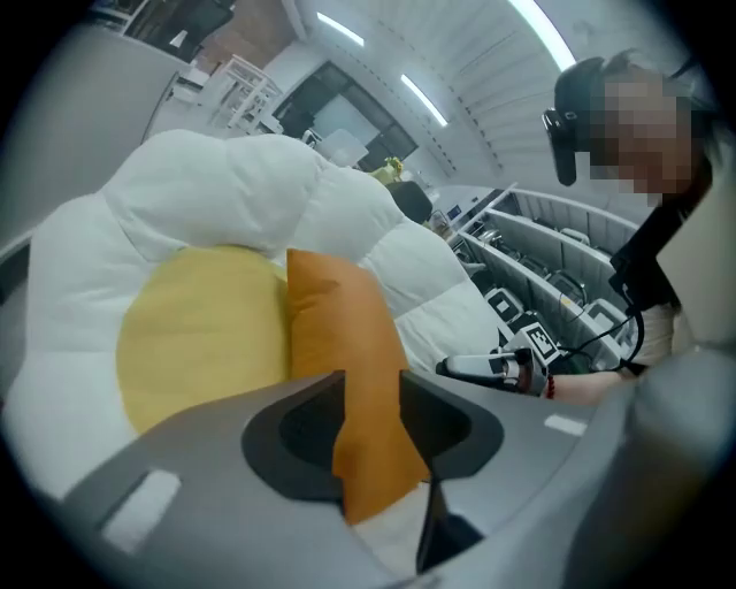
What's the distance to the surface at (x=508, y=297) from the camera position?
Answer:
111.4 cm
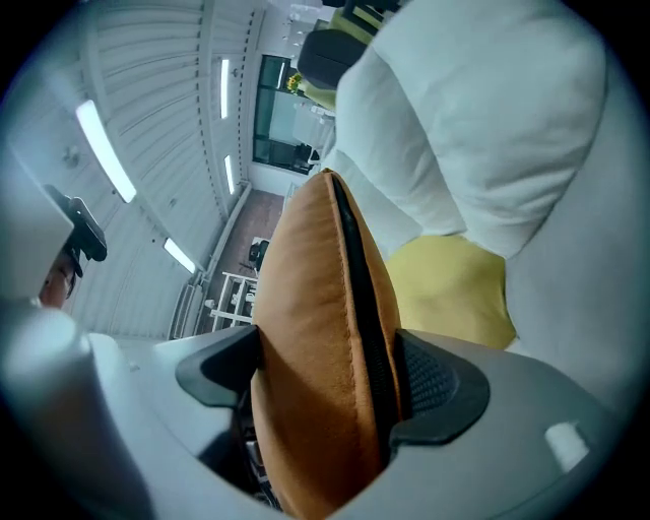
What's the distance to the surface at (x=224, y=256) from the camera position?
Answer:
398.7 cm
